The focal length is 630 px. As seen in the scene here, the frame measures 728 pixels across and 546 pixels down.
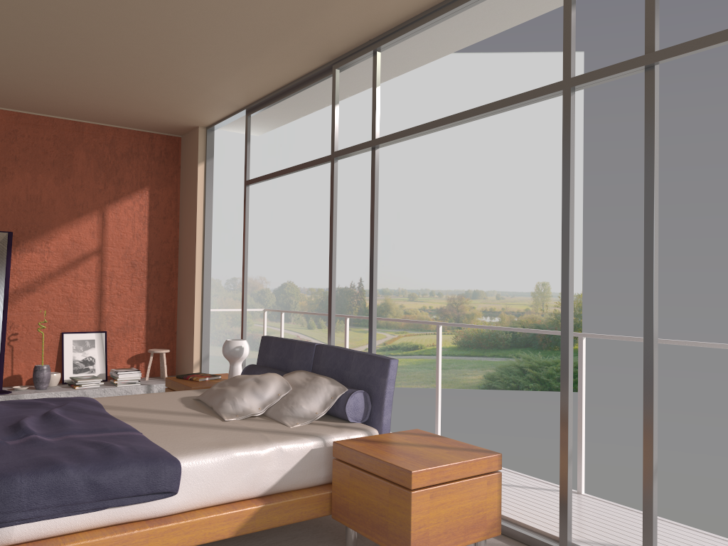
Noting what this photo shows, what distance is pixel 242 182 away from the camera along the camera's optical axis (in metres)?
24.4

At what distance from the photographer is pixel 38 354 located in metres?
6.70

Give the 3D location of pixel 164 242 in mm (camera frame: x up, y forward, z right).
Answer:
(368, 7493, -2370)

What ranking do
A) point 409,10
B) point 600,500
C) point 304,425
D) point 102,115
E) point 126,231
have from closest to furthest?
point 304,425, point 600,500, point 409,10, point 102,115, point 126,231

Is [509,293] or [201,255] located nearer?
[201,255]

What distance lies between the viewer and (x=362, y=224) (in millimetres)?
24006

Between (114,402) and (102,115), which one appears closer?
(114,402)

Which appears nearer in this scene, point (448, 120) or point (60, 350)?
point (448, 120)

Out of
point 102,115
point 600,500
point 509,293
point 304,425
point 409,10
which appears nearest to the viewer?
point 304,425

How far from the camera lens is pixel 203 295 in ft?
23.4

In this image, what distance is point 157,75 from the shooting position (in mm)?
5436

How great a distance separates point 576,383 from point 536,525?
69.6ft

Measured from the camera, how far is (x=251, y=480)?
9.97ft

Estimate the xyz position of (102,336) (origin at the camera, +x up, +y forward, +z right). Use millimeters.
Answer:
(-712, 7057, -2924)

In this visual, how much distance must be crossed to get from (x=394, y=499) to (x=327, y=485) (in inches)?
24.8

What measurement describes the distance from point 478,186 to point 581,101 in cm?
498

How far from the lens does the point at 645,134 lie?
2883mm

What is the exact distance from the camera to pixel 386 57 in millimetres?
4943

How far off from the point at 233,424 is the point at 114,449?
83cm

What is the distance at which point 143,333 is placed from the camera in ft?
24.1

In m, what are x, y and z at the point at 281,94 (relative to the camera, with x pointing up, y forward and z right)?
(1.64, 5.82, -0.76)

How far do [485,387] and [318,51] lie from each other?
2021 cm

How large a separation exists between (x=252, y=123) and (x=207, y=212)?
1.13m
